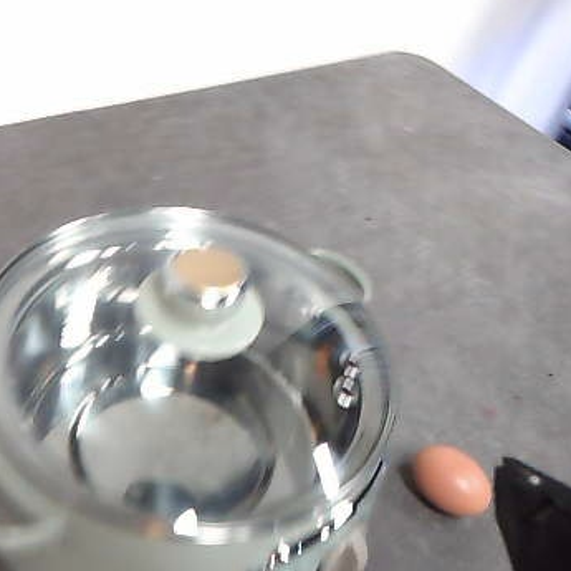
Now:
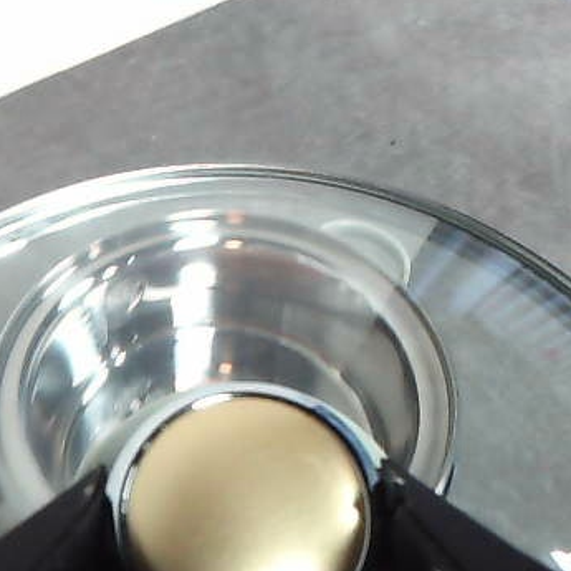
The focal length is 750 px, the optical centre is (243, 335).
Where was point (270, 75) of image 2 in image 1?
[268, 146]
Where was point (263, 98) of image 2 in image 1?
[259, 163]
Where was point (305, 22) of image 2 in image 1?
[305, 110]
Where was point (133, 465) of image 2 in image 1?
moved
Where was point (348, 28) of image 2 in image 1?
[342, 122]
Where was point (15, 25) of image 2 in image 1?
[49, 62]
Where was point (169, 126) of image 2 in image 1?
[171, 171]
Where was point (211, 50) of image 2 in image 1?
[218, 117]
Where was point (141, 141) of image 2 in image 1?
[144, 178]
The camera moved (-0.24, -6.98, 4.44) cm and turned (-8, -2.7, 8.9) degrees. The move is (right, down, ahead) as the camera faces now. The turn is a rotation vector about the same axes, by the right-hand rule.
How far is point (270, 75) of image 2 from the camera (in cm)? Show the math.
Match in image 1: (268, 146)
Lens distortion: small
Without the rotation = (268, 146) rotated by (8, 2.7, -8.9) degrees = (266, 25)
Disparity in y = 25 - 75 = -50 px
Pixels from centre = 25 - 335 = -310 px
Depth = (focal length * move down - pixels from centre * move ahead) / disparity = (750 * (-6.98) - (-310) * 4.44) / (-50) = (-5235 - (-1376.4)) / (-50) = -3858.6 / (-50) = 77.2 cm
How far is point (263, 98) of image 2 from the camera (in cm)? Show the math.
Match in image 1: (259, 163)
Lens distortion: small
Without the rotation = (259, 163) rotated by (8, 2.7, -8.9) degrees = (259, 45)
Disparity in y = 45 - 98 = -53 px
Pixels from centre = 45 - 335 = -290 px
Depth = (focal length * move down - pixels from centre * move ahead) / disparity = (750 * (-6.98) - (-290) * 4.44) / (-53) = (-5235 - (-1287.6)) / (-53) = -3947.4 / (-53) = 74.5 cm
